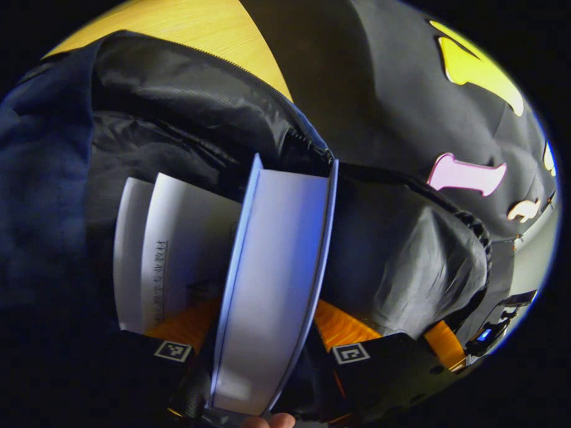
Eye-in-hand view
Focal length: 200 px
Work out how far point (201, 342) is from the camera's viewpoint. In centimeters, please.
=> 6.2 cm
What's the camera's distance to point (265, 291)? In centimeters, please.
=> 7.6 cm
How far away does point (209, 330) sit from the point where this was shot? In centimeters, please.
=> 7.4 cm
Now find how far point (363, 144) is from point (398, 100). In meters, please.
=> 0.191 m
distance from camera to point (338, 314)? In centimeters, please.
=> 9.5 cm
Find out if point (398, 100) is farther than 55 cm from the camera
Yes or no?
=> No
